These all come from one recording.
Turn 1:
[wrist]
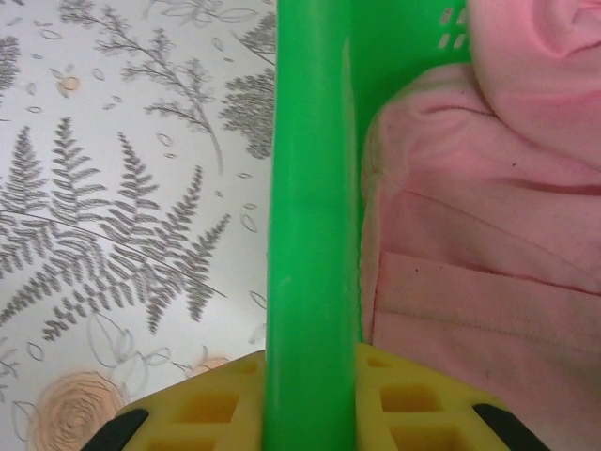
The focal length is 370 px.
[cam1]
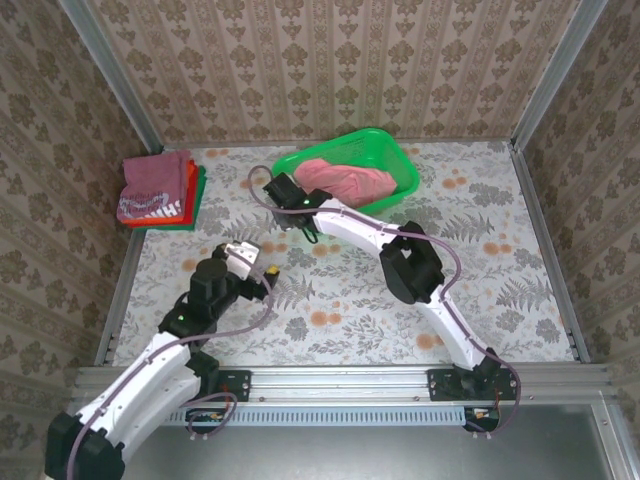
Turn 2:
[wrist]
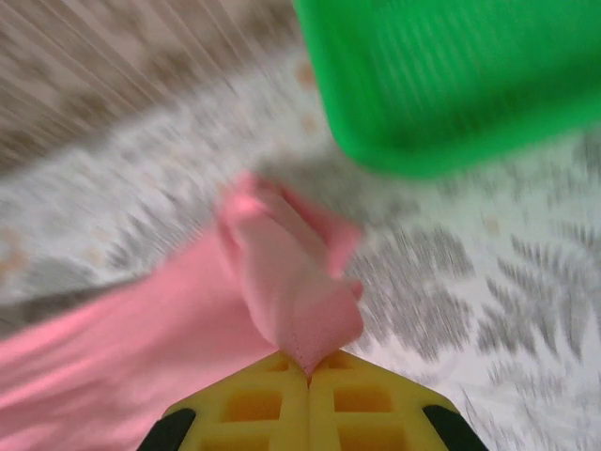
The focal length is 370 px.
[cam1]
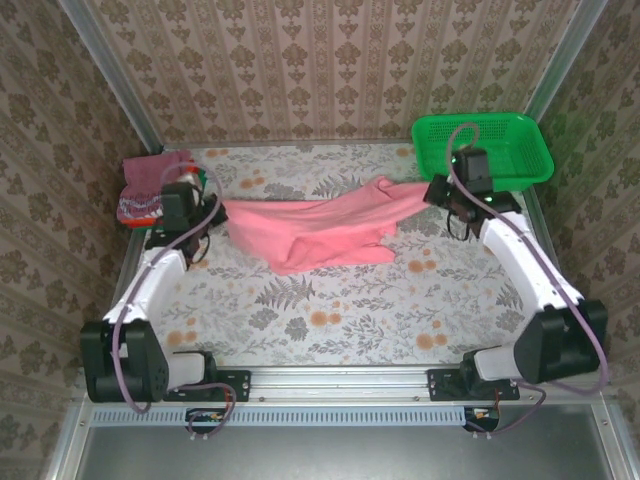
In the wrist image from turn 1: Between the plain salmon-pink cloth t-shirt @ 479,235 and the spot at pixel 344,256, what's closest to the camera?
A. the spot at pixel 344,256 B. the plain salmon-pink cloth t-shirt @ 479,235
A. the spot at pixel 344,256
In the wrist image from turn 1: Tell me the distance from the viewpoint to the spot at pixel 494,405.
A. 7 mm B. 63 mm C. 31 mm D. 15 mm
B. 63 mm
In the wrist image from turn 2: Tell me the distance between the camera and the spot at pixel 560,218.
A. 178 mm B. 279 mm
B. 279 mm
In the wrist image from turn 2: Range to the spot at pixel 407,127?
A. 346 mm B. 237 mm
A. 346 mm
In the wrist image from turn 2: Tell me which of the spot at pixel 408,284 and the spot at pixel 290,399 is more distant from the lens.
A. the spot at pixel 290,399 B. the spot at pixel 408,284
B. the spot at pixel 408,284
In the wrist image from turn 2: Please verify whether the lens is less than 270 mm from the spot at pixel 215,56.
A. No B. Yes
A. No
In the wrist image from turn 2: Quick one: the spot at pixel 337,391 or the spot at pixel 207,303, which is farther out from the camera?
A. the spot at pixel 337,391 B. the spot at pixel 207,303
B. the spot at pixel 207,303
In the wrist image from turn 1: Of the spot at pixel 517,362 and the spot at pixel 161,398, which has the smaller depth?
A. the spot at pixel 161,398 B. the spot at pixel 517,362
A. the spot at pixel 161,398
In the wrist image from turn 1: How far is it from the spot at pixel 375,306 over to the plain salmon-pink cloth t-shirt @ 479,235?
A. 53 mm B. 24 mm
A. 53 mm
